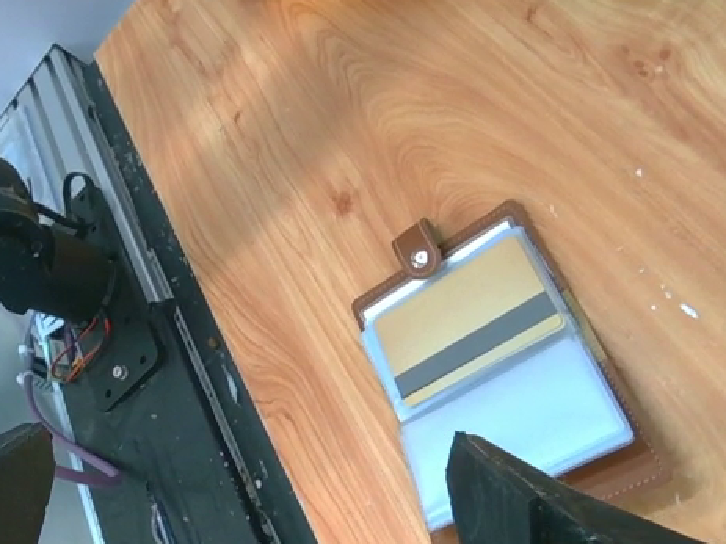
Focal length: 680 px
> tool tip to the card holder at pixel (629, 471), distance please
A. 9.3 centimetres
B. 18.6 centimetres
B
